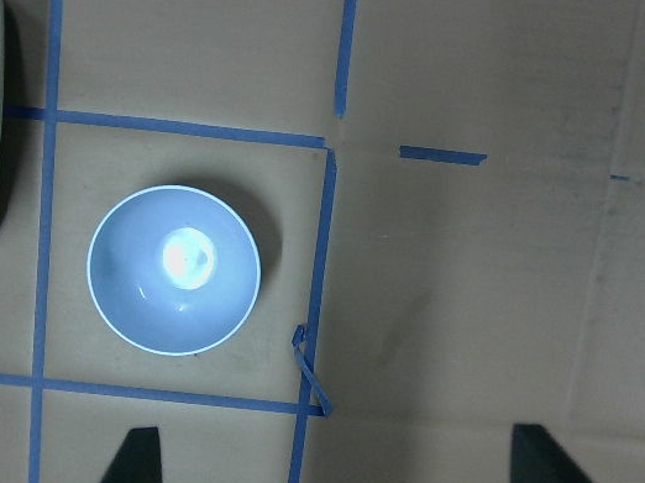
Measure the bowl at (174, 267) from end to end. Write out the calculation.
Real size ≈ 13.5 cm
Edge pixels: (88, 270), (260, 270)
Size in the image = 260 - 88 = 172 px
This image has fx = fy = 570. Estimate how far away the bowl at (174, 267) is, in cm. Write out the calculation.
Distance = focal length * real size / size in the image = 570 * 13.5 / 172 = 44.7 cm
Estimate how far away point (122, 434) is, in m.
0.52
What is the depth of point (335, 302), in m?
0.50
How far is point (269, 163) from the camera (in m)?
0.49
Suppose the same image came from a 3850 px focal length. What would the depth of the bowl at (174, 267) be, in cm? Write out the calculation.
Distance = focal length * real size / size in the image = 3850 * 13.5 / 172 = 302.2 cm
